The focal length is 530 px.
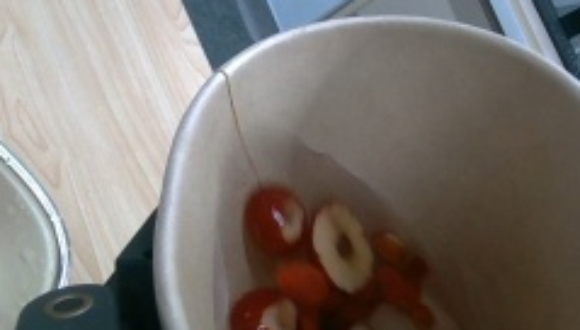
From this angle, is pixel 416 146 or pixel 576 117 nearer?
pixel 576 117

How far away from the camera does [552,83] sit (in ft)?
0.284

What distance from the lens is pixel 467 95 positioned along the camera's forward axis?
102 millimetres

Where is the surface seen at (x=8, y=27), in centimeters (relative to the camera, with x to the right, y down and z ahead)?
(-18.5, -9.1, 36.6)

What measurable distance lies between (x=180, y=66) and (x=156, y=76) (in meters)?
0.032

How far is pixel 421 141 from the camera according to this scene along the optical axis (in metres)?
0.116

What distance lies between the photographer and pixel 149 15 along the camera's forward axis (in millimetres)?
469

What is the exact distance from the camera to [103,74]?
0.408m

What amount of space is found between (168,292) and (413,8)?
149.4 centimetres

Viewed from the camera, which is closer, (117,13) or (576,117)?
(576,117)

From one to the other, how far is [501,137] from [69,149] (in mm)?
323

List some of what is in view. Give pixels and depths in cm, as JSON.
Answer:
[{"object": "paper cup", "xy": [552, 207], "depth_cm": 9.0}]

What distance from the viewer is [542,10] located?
1476 mm

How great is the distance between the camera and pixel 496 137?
101mm

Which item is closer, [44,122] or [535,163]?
[535,163]

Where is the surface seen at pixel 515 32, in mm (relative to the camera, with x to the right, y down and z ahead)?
(566, -331, 1274)

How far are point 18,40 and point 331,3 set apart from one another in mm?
1291

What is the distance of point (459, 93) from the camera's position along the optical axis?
102 mm
